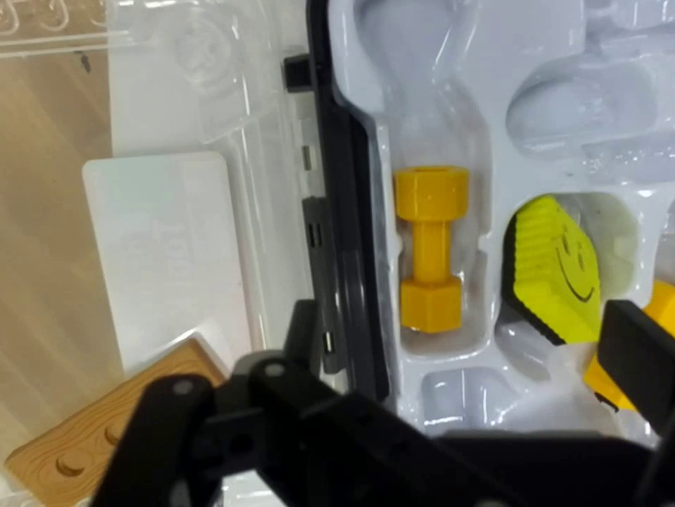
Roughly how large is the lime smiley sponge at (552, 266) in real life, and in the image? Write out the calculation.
True size ≈ 6.1 cm
Edge pixels: (549, 342), (555, 198)
Size in pixels = sqrt((555 - 549)^2 + (342 - 198)^2) = 144 px
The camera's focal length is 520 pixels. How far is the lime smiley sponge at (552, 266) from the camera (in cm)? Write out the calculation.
Distance = focal length * true size / size in pixels = 520 * 6.1 / 144 = 22.0 cm
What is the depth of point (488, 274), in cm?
21.6
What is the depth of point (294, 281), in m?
0.258
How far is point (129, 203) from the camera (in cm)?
24.7
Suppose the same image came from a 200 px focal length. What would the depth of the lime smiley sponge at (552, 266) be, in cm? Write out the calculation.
Distance = focal length * true size / size in pixels = 200 * 6.1 / 144 = 8.5 cm
